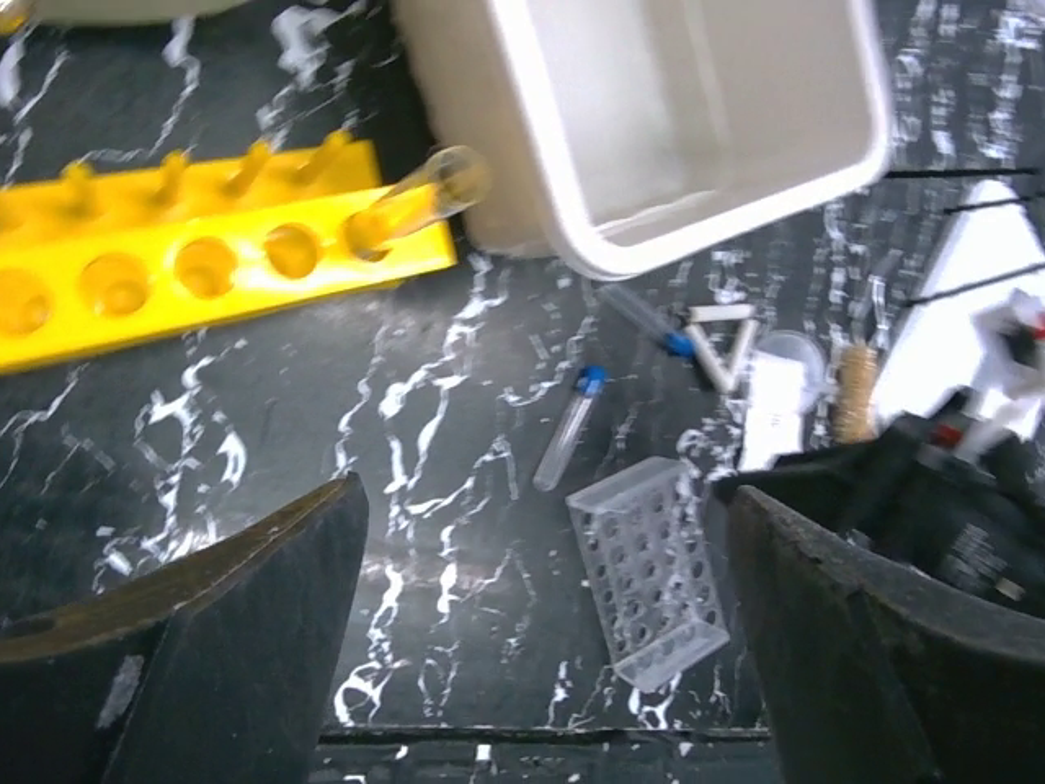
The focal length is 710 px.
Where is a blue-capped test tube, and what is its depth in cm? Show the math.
Position in the image: (591, 379)
Edge pixels: (542, 490), (597, 366)
Size in pixels = sqrt((597 - 542)^2 + (490 - 366)^2) = 136 px
True size: about 8.6 cm
Distance from the camera = focal length * true size / size in pixels = 710 * 8.6 / 136 = 44.9 cm
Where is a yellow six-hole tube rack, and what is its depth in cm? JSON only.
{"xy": [38, 273], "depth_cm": 24.0}
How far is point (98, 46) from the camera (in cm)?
32.0
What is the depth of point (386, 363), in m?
0.394
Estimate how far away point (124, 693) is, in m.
0.064
